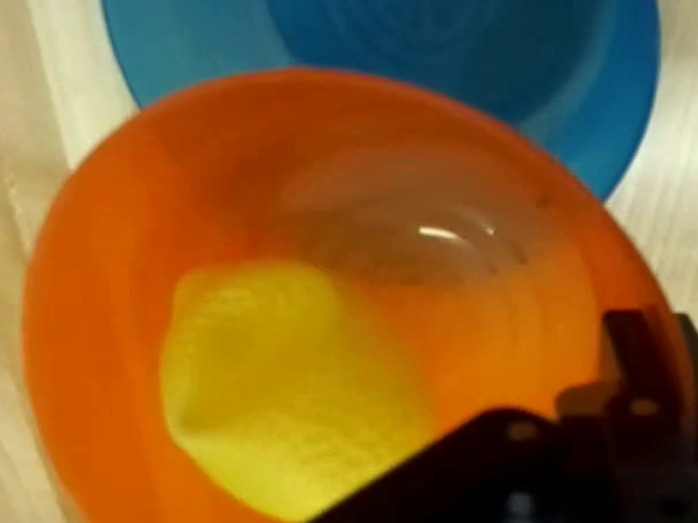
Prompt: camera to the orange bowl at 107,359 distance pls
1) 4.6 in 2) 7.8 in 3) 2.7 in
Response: 2

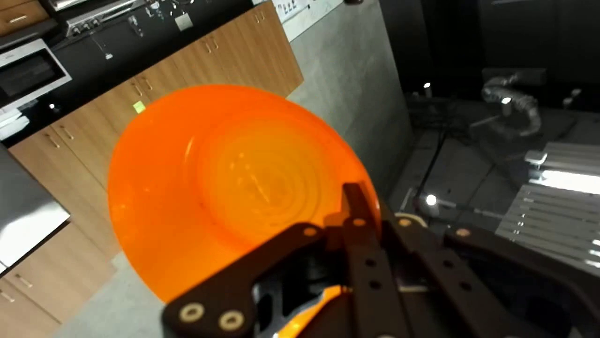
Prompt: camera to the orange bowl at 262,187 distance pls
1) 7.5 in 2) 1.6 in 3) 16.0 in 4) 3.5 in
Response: 1

